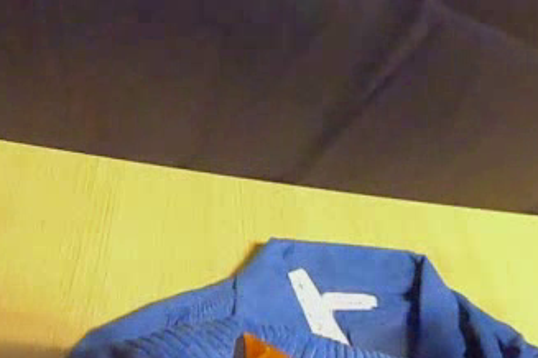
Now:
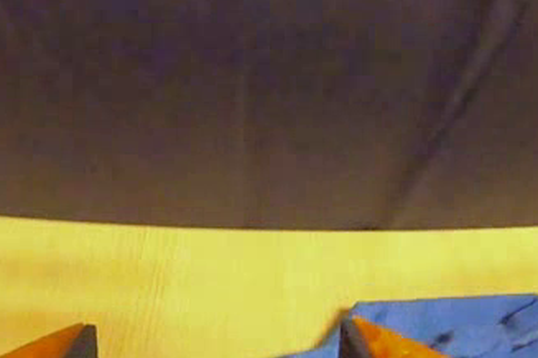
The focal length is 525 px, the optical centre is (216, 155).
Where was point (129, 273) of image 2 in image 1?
[82, 198]
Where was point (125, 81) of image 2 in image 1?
[118, 37]
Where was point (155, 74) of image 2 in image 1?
[144, 35]
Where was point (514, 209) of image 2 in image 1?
[401, 183]
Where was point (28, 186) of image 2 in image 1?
[0, 118]
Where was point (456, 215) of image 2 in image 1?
[352, 182]
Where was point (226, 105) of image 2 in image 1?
[192, 67]
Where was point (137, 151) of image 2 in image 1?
[107, 97]
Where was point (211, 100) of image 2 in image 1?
[182, 62]
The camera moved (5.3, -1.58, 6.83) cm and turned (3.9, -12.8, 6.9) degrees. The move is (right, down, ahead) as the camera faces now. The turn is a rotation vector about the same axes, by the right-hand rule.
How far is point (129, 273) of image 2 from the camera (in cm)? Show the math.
Match in image 1: (82, 198)
Lens distortion: too large to triangulate
Estimated depth ~ 42.5 cm
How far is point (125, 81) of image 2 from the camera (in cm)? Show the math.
Match in image 1: (118, 37)
Lens distortion: too large to triangulate
Estimated depth ~ 28.7 cm
